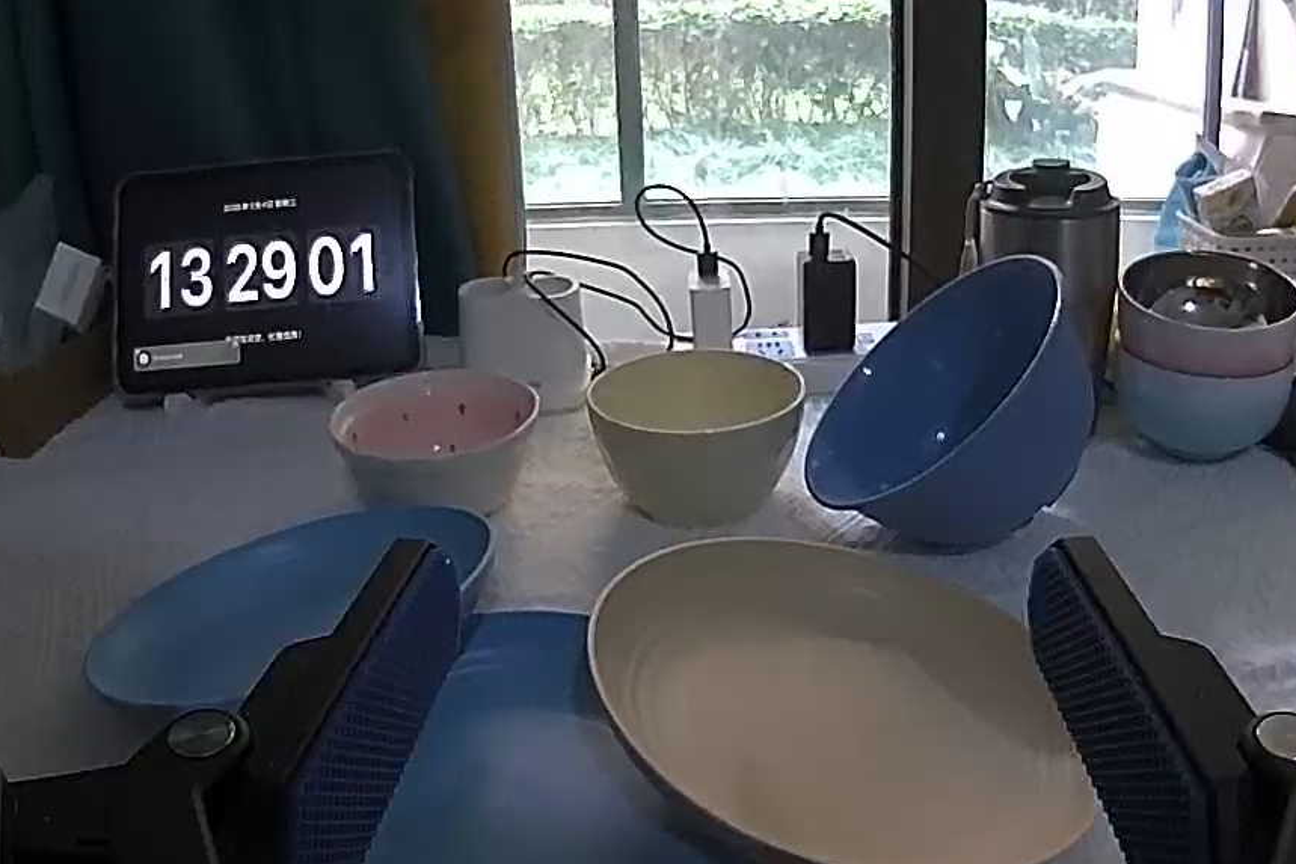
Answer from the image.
> I'd like to know the width of the large blue bowl @ <945, 478>. Measure in cm. Leave out the unit.
12.4
> Find the distance between the cream plate and the camera. Measure in cm. Leave out the unit.
33.7
> Report the point-to-point distance between the metal pot @ <1053, 213> and the cream plate @ <860, 716>. Measure in cm. Leave out the unit.
30.2
